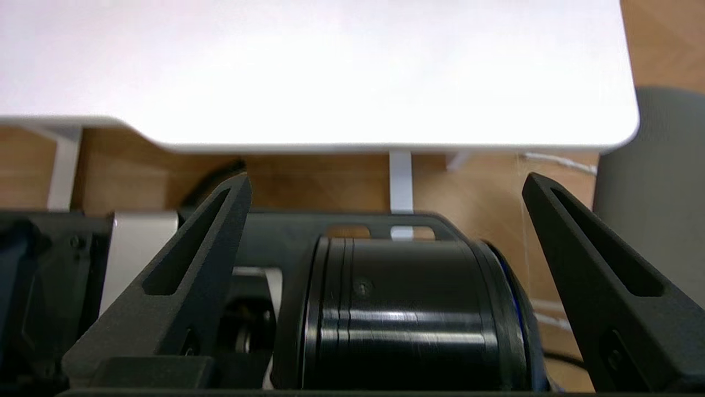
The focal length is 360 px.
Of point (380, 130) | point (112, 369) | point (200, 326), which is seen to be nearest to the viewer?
point (112, 369)

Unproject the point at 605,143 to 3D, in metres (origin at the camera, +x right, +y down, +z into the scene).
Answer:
(0.215, -0.050, 0.300)

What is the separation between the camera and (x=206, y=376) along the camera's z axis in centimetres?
6.0

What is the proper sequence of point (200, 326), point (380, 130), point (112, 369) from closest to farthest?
point (112, 369) → point (200, 326) → point (380, 130)

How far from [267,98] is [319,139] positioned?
60 millimetres

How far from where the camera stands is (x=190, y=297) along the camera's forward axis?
0.078m

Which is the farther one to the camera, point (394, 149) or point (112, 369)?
point (394, 149)

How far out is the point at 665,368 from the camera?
0.064m

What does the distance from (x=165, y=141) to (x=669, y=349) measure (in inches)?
12.77

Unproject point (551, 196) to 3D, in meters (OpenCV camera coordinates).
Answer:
(0.062, -0.002, 0.110)

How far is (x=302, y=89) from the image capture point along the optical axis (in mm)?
310

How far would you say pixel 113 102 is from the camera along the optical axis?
0.304m

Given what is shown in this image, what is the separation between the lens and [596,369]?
84mm

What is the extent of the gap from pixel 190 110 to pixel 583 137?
33.6 centimetres

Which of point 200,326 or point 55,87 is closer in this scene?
point 200,326

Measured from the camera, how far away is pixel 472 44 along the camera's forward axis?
32.3cm

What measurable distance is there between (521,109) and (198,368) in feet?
1.053

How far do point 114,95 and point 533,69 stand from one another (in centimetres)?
37.1

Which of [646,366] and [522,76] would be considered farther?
[522,76]

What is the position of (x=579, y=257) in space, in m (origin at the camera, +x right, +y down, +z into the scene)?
(0.059, 0.014, 0.092)

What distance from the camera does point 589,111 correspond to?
307 mm

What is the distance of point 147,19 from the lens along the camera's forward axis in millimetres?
327

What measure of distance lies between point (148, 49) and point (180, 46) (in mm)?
28
